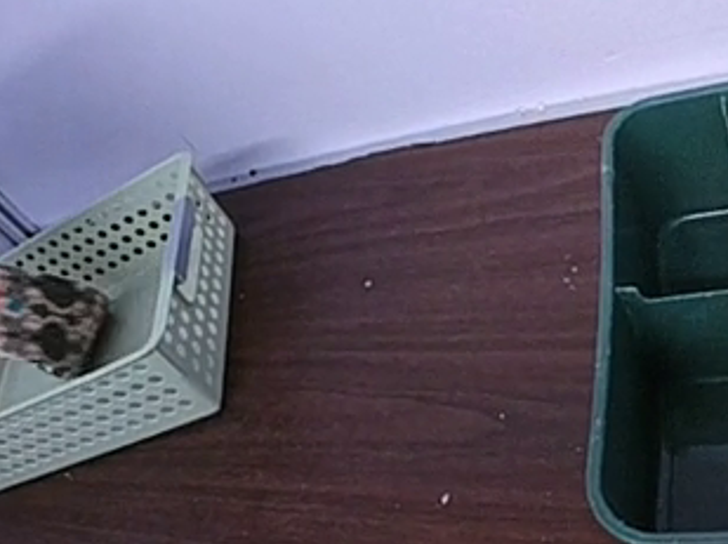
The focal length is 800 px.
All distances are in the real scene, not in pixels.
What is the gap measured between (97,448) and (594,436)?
1.246 feet

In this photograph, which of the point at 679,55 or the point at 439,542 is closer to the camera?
the point at 439,542

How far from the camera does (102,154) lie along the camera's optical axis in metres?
0.777

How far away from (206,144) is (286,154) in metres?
0.079

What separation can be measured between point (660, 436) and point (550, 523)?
2.62 inches

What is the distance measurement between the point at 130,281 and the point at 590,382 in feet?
1.379

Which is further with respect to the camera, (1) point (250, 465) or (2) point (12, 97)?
(2) point (12, 97)

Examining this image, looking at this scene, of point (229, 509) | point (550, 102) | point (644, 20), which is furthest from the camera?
point (550, 102)

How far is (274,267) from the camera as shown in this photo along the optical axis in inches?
23.49

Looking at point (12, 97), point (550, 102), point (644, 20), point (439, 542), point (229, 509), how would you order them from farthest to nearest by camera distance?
point (12, 97)
point (550, 102)
point (644, 20)
point (229, 509)
point (439, 542)

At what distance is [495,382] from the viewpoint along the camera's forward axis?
43.2 centimetres

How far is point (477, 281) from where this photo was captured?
0.491 metres

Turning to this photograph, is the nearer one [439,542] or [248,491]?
[439,542]

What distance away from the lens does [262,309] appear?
1.879 feet

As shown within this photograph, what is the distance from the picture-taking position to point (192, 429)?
1.717 ft

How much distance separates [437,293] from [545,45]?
0.201 metres

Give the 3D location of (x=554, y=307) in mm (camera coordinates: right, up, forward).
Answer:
(108, -19, 447)

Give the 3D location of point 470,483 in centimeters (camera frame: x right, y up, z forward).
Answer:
(5.6, -10.7, 39.8)

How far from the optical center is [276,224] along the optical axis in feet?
2.068

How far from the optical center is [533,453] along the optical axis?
392 millimetres

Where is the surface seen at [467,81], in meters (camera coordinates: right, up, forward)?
(0.080, 0.144, 0.596)

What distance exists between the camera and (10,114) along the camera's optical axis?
76.2 cm

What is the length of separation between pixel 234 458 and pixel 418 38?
0.326 metres
